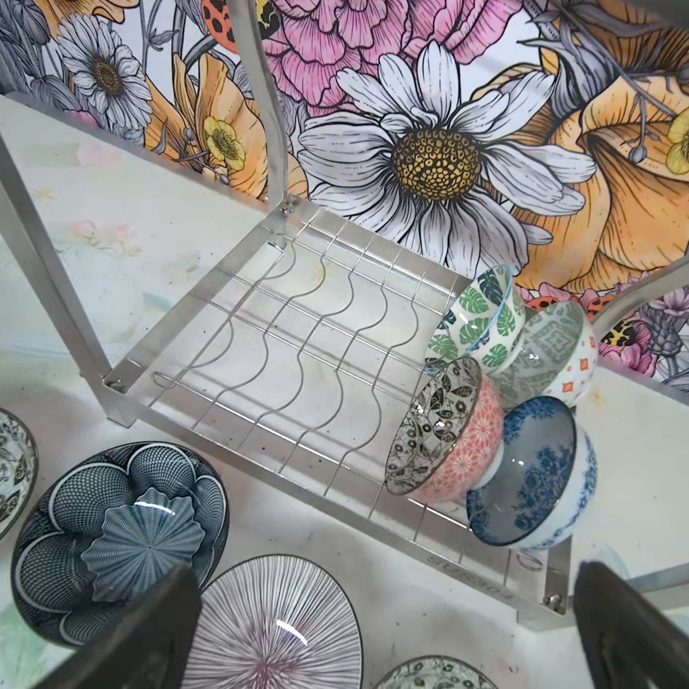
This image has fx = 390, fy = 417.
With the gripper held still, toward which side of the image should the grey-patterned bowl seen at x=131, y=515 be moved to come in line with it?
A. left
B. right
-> B
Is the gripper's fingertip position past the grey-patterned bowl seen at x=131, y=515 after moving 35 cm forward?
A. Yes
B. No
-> A
